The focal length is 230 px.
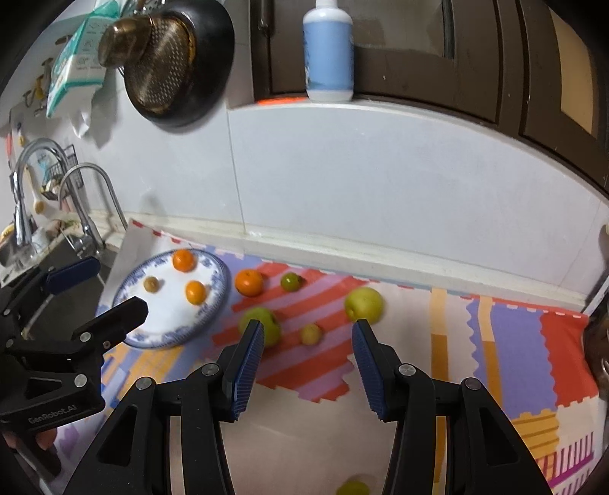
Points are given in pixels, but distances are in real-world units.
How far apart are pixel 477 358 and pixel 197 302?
1.326 ft

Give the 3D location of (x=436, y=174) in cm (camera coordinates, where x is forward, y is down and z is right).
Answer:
(23.5, -10.4, 15.3)

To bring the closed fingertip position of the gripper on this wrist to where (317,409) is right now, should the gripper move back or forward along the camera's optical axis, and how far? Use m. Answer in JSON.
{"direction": "forward", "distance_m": 0.084}

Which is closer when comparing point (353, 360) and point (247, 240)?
point (353, 360)

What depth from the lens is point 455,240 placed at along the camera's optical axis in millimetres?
278

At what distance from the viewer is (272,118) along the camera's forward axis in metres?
0.25

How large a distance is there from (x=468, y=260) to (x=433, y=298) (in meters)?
0.08

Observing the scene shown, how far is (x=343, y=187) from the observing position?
28.8 cm

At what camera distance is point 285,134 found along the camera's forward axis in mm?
263

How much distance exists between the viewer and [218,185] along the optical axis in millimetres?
343

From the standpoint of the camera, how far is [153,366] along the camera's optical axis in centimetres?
24.0

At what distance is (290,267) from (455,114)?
13.49 inches

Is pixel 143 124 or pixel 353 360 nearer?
pixel 353 360

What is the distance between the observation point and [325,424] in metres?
0.20

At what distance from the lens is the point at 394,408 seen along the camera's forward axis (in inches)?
2.45

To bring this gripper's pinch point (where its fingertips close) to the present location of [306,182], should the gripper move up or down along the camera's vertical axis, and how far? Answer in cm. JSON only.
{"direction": "up", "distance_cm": 14.2}

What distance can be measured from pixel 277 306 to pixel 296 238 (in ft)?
0.36

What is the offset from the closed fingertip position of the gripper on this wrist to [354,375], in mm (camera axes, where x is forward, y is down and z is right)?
(114, 93, 53)

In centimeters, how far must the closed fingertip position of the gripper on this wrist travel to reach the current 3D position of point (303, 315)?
18.8

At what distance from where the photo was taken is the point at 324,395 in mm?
226

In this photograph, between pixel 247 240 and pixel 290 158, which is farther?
pixel 247 240

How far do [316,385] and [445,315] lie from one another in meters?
0.21

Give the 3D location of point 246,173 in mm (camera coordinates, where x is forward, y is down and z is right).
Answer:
(316, -128, -90)

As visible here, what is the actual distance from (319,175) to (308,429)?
0.30 metres

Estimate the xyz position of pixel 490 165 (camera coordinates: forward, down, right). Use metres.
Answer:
(0.198, -0.115, 0.217)
